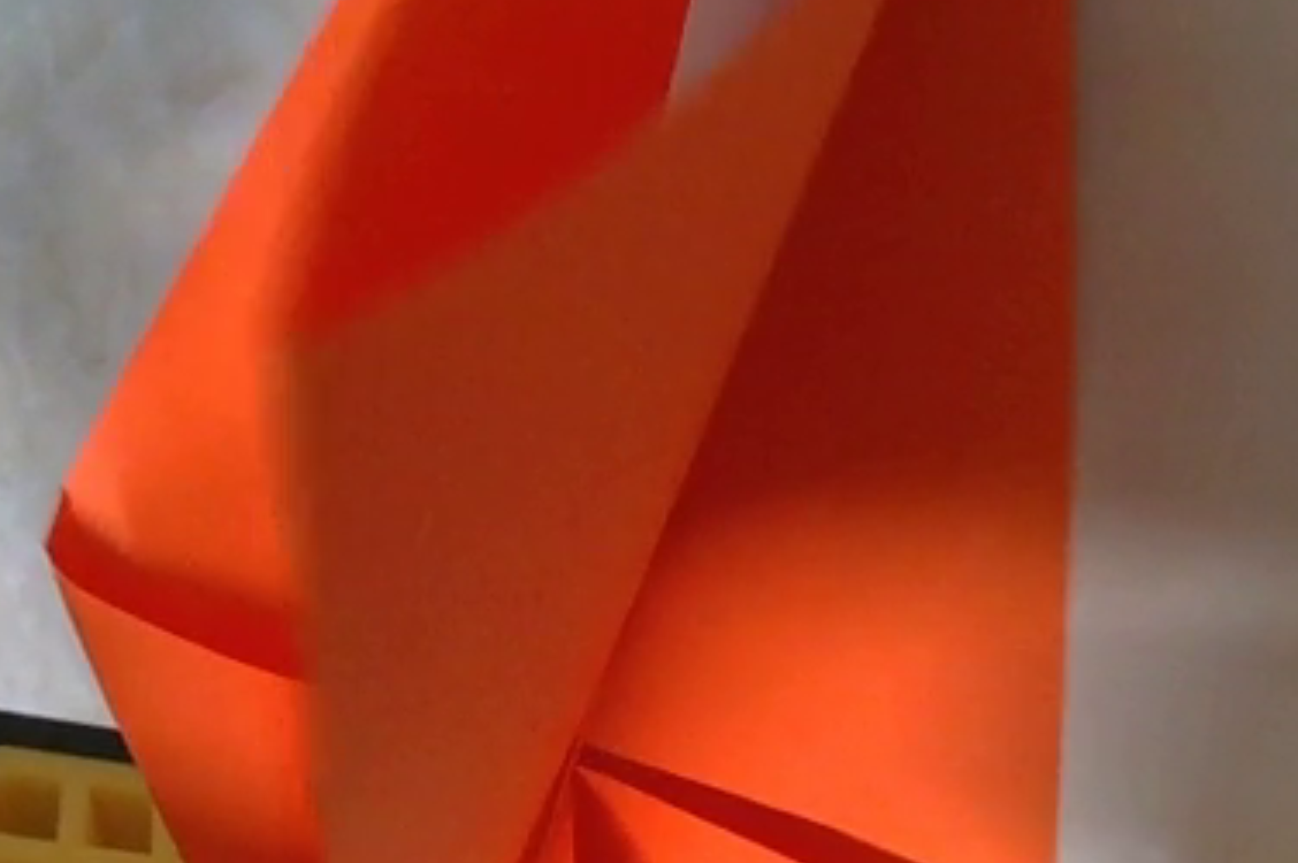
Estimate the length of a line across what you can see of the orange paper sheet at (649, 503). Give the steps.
Actual size ≈ 8.6 cm
Edge pixels: (67, 495), (1065, 510)
Size in pixels = √((1065 - 67)² + (510 - 495)²) = 998 px
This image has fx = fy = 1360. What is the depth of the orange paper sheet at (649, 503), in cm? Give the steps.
Depth = focal length · actual size / size in pixels = 1360 · 8.6 / 998 = 11.7 cm
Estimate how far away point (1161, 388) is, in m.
0.092
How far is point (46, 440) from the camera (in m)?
0.245
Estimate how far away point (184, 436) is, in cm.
11.8
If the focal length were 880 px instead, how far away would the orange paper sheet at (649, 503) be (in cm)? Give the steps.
Depth = focal length · actual size / size in pixels = 880 · 8.6 / 998 = 7.6 cm
